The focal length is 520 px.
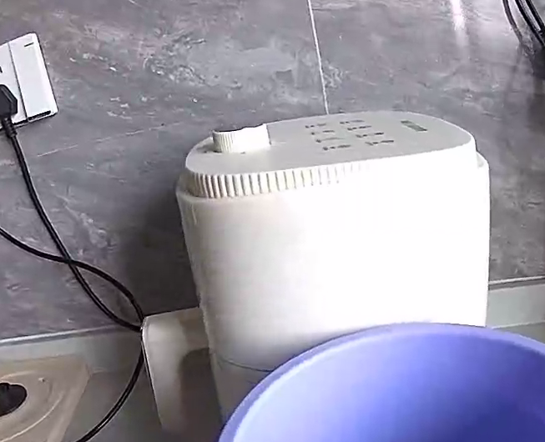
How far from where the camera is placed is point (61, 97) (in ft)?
1.561

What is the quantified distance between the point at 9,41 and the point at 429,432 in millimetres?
497

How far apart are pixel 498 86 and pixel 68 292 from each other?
51.6 centimetres

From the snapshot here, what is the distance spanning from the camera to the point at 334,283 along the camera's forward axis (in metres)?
0.280

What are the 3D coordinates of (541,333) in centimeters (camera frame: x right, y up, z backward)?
(31.0, -11.1, -51.9)

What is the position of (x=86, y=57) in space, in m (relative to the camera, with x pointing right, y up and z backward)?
(-0.174, 0.168, -0.464)

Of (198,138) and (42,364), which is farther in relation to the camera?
(42,364)

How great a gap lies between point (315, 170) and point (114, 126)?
11.50 inches

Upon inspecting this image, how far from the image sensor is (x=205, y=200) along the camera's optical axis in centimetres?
28.4

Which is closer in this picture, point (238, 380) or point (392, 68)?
point (238, 380)

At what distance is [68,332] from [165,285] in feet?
0.453

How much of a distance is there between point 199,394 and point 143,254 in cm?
17.3

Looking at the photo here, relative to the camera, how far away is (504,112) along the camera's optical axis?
1.590ft

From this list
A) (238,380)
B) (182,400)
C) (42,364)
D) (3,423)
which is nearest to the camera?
(238,380)

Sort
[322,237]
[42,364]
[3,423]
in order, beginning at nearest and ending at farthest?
1. [322,237]
2. [3,423]
3. [42,364]

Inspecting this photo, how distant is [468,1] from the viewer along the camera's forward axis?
1.479 ft

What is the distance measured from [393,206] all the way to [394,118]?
0.490 feet

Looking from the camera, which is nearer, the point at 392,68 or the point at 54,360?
the point at 392,68

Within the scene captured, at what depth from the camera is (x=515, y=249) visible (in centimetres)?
53.1

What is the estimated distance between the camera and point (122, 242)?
0.527 m

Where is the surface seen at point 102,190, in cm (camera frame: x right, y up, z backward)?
(-17.3, 3.5, -50.9)

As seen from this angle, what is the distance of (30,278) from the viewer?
1.767 feet

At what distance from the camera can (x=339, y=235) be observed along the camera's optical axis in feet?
0.895
